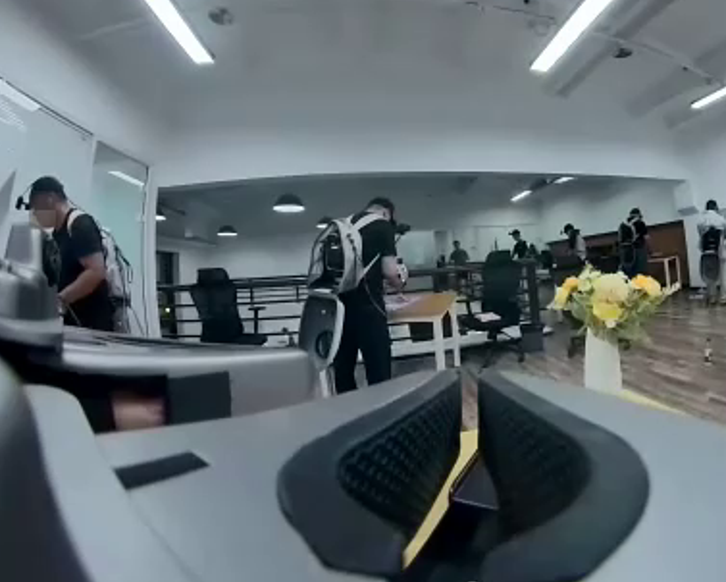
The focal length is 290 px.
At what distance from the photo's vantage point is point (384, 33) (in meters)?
2.528

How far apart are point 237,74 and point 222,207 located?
2.751m

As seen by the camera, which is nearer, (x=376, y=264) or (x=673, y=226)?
(x=376, y=264)

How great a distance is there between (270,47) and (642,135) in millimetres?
5635

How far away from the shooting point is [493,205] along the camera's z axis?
4861 millimetres

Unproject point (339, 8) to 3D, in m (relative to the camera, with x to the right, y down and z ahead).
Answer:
(-0.472, -2.753, 2.241)

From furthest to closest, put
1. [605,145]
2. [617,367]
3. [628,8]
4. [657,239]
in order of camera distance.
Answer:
1. [657,239]
2. [605,145]
3. [628,8]
4. [617,367]

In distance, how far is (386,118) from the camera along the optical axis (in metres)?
3.078

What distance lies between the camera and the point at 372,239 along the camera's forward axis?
5.710 ft

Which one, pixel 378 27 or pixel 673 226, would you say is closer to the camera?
pixel 378 27

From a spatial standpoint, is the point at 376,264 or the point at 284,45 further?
the point at 284,45

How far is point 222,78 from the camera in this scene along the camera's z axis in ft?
10.222

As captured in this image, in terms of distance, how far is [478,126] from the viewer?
3.020 meters

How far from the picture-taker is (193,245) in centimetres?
554.9

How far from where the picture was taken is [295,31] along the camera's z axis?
8.560ft

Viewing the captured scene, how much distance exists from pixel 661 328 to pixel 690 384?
1.585 meters

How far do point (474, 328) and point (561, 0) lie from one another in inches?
134.65

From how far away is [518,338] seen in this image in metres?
2.815

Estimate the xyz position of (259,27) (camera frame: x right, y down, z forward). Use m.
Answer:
(-1.380, -2.714, 2.551)

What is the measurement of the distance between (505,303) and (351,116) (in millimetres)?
2706

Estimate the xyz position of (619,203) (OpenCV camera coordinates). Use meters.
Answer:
(4.735, -1.528, 3.920)

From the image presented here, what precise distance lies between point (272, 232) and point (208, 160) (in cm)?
228.8

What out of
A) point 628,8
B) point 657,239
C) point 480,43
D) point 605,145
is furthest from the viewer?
point 657,239
